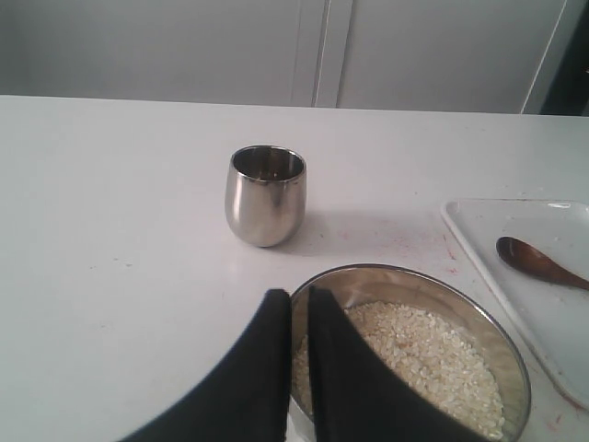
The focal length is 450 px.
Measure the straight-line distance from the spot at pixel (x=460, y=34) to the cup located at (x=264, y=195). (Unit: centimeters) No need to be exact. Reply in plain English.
The distance from the spot at pixel (x=460, y=34) to the cup located at (x=264, y=195) is 84 centimeters.
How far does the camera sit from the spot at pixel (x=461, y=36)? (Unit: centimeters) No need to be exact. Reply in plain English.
The spot at pixel (x=461, y=36) is at a depth of 105 centimeters.
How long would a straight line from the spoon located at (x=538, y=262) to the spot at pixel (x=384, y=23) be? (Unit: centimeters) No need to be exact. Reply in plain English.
Going straight from the spoon located at (x=538, y=262) to the spot at pixel (x=384, y=23) covers 71 centimeters.
